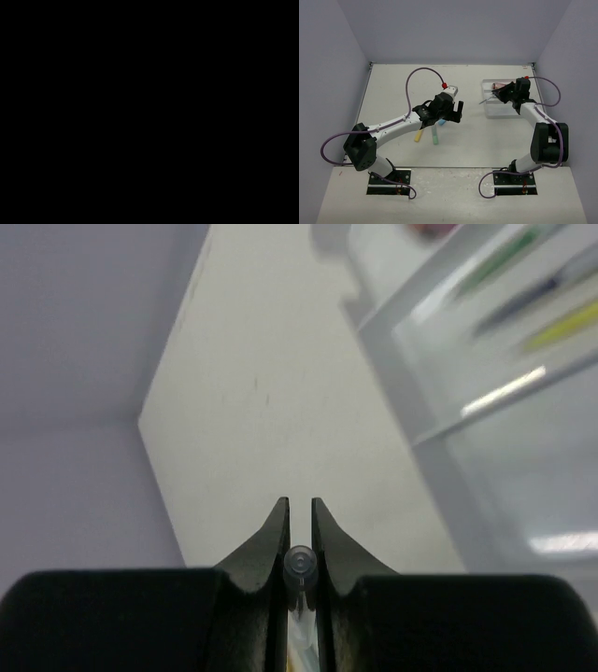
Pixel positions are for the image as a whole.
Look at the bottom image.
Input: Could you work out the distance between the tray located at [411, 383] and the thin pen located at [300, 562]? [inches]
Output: 7.3 inches
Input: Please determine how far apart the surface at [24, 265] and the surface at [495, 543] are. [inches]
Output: 20.2 inches
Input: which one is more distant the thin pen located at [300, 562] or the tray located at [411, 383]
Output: the tray
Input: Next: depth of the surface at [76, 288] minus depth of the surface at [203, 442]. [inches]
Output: -5.1 inches
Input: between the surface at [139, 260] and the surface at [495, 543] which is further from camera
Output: the surface at [139, 260]
